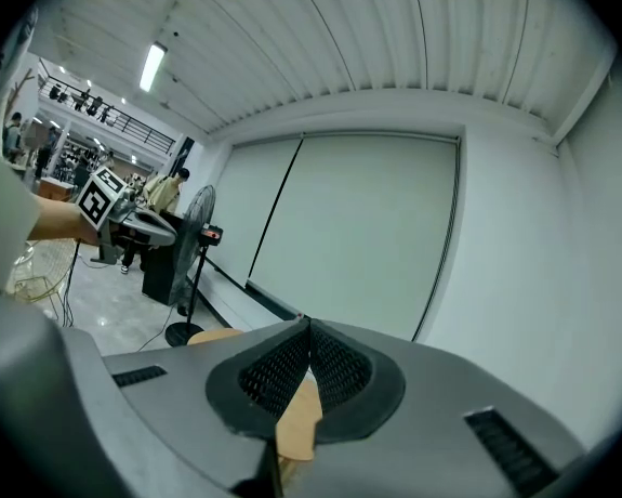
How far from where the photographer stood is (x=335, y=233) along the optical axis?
1441mm

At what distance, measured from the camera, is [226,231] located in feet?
7.278

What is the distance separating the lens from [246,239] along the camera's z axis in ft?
6.487

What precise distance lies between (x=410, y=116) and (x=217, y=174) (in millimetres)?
3060

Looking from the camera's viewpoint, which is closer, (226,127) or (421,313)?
(421,313)

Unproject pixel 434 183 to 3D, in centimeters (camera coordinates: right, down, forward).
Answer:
(102.0, -53.1, 109.5)

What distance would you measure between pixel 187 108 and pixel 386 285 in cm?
418.2

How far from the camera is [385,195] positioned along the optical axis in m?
1.279

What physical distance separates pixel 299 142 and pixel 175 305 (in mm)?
2549

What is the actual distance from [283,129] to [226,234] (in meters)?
1.669

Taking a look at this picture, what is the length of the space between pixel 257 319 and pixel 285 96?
8.742 ft

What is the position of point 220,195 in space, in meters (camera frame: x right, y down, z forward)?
(-1.562, -0.905, 2.508)

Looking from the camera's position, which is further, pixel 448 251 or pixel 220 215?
pixel 220 215

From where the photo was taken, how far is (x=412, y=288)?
1.096 m

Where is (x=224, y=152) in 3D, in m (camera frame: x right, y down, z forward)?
(-1.632, -1.797, 2.564)

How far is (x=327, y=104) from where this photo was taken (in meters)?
1.405

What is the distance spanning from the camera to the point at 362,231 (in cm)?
133.3

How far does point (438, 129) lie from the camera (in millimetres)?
1012

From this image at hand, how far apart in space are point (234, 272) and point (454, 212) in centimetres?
240.2

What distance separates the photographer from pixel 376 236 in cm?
127.4

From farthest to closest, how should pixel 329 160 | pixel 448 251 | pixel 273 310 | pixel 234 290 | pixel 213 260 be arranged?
pixel 213 260 → pixel 234 290 → pixel 273 310 → pixel 329 160 → pixel 448 251

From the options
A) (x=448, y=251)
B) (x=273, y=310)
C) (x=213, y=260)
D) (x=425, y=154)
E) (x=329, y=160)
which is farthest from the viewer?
(x=213, y=260)

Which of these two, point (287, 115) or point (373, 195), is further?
point (287, 115)
